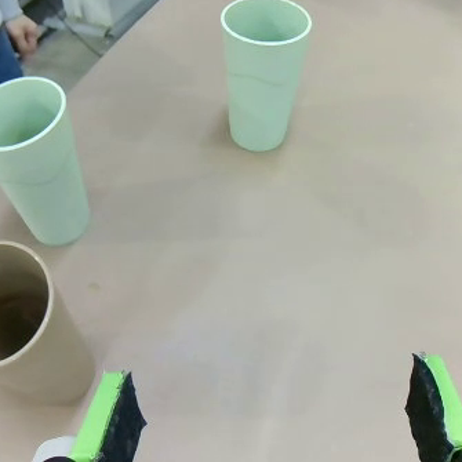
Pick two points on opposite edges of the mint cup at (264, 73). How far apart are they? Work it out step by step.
Real size ≈ 7.4 cm
Endpoints: (226, 73), (301, 73)
Size in pixels = 301 − 226 = 75 px
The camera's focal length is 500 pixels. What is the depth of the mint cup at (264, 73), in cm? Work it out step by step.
Depth = focal length × real size / size in pixels = 500 × 7.4 / 75 = 49.3 cm
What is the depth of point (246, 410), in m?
0.41
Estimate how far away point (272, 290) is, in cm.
47.3
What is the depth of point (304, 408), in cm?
40.8
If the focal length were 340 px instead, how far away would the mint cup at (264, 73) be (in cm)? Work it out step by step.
Depth = focal length × real size / size in pixels = 340 × 7.4 / 75 = 33.5 cm
